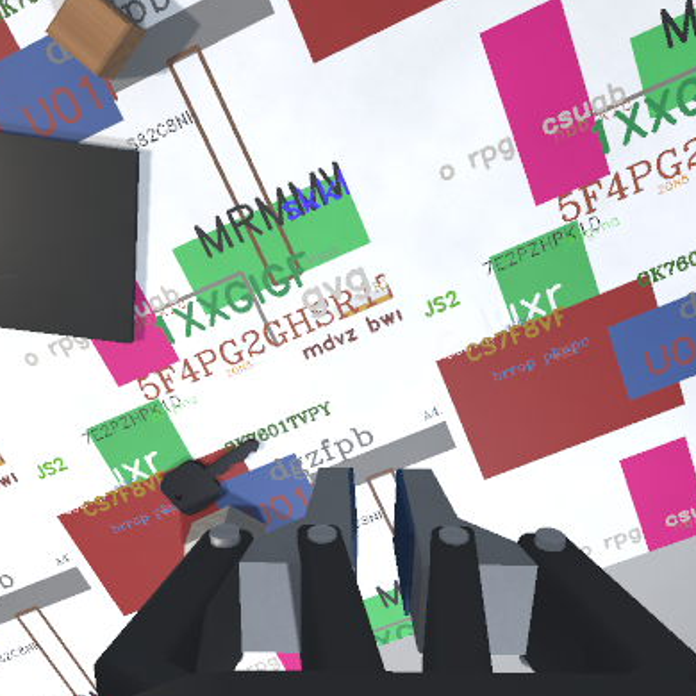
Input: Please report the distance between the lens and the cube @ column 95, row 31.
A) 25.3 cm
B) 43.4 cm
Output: A
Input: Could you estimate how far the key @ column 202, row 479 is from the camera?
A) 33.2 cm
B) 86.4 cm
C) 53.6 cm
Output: A
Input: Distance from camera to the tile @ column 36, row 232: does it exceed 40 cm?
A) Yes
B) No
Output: B
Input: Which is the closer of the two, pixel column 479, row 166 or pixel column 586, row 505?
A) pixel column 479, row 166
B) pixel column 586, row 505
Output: A
